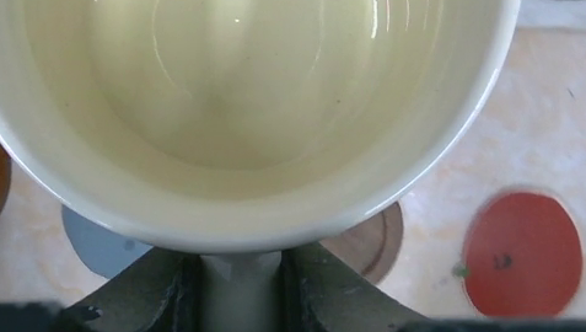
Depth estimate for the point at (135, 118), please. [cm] 11.9 cm.
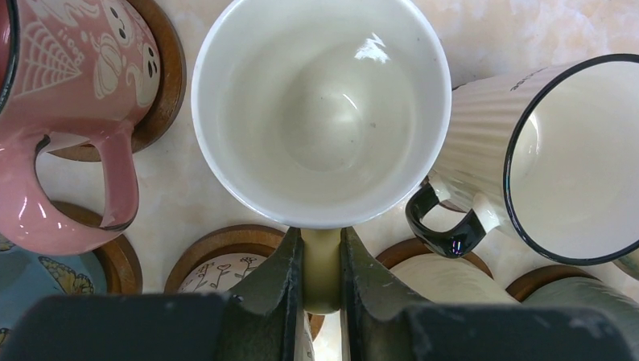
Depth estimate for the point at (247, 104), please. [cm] 13.0 cm.
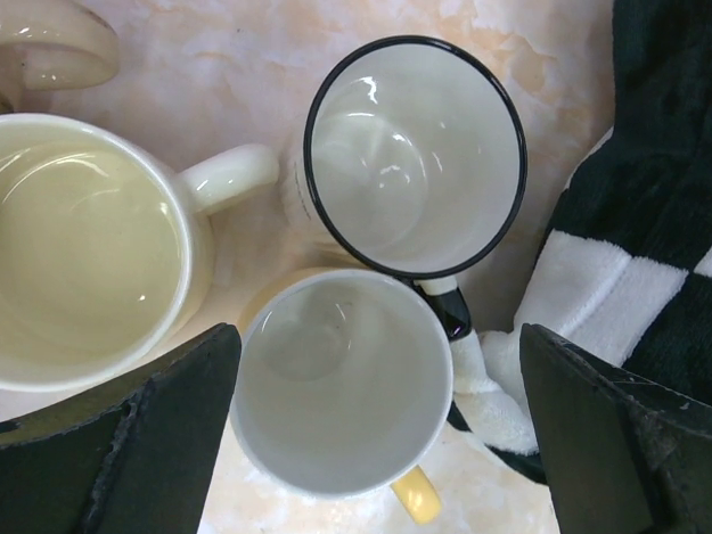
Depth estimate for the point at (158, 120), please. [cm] 24.6 cm.
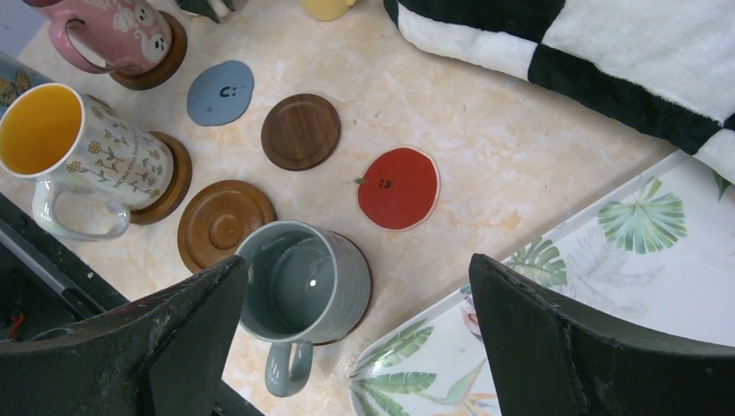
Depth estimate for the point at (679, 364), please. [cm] 5.1 cm.
